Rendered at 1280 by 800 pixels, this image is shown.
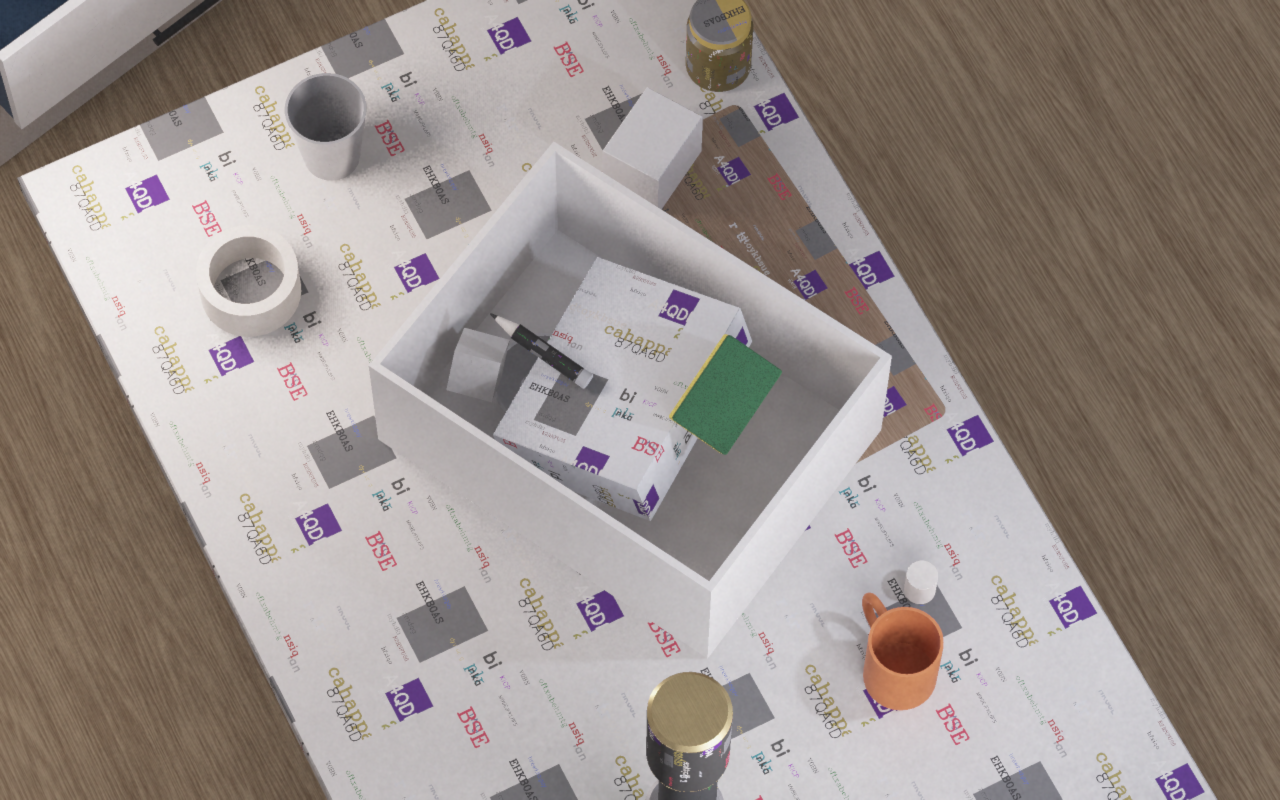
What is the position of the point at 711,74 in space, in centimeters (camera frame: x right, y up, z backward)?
(7.3, 33.4, -407.4)

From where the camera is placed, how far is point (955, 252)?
4.80m

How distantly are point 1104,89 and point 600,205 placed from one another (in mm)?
1161

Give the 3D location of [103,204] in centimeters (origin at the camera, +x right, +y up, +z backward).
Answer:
(-54.8, 20.0, -405.3)

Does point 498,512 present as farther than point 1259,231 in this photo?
No

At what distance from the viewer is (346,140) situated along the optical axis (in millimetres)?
3977

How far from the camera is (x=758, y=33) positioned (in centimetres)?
492.4

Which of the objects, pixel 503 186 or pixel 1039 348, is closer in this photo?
pixel 503 186

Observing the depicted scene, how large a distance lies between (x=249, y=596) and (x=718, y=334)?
524mm

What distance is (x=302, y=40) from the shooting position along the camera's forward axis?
4917 mm

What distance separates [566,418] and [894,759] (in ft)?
1.49

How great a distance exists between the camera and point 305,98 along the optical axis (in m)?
4.02

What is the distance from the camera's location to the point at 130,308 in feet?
13.13

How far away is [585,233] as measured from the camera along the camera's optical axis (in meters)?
4.00

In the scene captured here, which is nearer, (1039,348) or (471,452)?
(471,452)

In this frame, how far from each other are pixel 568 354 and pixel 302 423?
28.8 cm

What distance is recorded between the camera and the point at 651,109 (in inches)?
158.17
